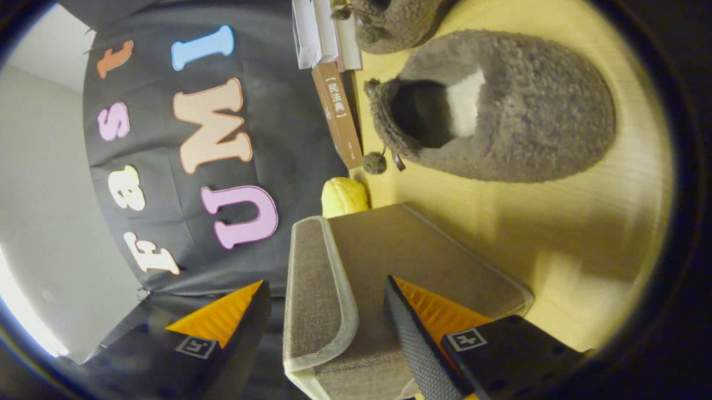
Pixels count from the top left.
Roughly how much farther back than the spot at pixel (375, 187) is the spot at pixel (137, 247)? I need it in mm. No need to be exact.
The spot at pixel (137, 247) is 367 mm farther back.
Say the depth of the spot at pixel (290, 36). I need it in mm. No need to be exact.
About 677 mm.
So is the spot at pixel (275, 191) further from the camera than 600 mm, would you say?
Yes.
